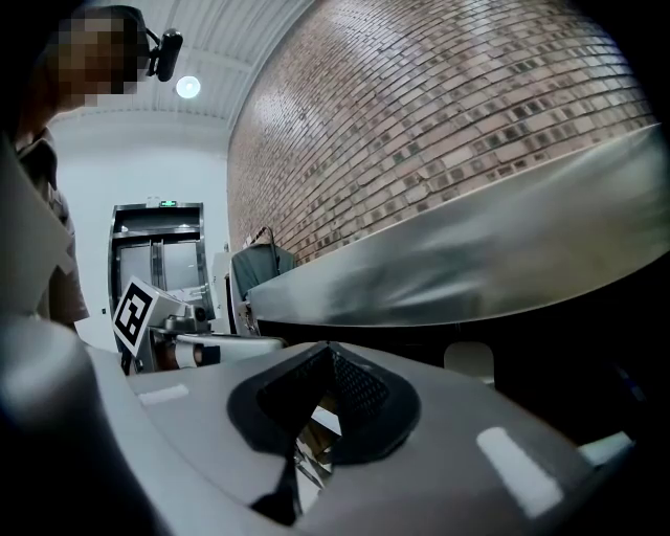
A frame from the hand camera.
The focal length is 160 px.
Prompt: Taking the spot at pixel <356, 203> as the closer one, how much farther is the spot at pixel <300, 194> (centimetres)?
Response: 31.1 cm

Prompt: Let me know the depth of the spot at pixel <286, 277>. [centimetres]
Response: 23.4 cm

Prompt: How far does the spot at pixel <415, 269> lie from the point of view of this shot (centimetres)?
Response: 10.6 cm

Prompt: checking depth order, the spot at pixel <228, 187> or the spot at pixel <308, 214> nearer the camera?
Response: the spot at pixel <308, 214>

Prompt: Find the real distance, not the image one, between the spot at pixel <300, 194> and the spot at pixel <228, 187>. [centimetres]
Response: 305.8 cm

